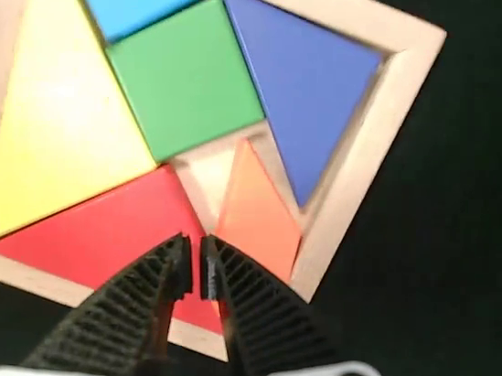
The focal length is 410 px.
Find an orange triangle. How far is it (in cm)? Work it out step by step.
Pixel: (255, 218)
Opposite edges: (223, 199), (296, 218)
Span in the image = sqrt((296 - 223)^2 + (218 - 199)^2) = 75 px
True span: about 2.4 cm
Depth = focal length * true span / span in the image = 410 * 2.4 / 75 = 13.1 cm
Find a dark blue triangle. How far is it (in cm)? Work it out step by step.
Pixel: (308, 80)
Opposite edges: (260, 99), (382, 55)
Span in the image = sqrt((382 - 260)^2 + (99 - 55)^2) = 130 px
True span: about 3.6 cm
Depth = focal length * true span / span in the image = 410 * 3.6 / 130 = 11.4 cm
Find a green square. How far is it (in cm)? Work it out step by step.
Pixel: (184, 77)
Opposite edges: (162, 20), (210, 139)
Span in the image = sqrt((210 - 162)^2 + (139 - 20)^2) = 128 px
True span: about 3.6 cm
Depth = focal length * true span / span in the image = 410 * 3.6 / 128 = 11.5 cm
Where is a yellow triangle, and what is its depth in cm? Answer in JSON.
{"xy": [61, 125], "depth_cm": 12.6}
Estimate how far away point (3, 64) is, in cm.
12.2
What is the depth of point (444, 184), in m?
0.128
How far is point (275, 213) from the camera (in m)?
0.133
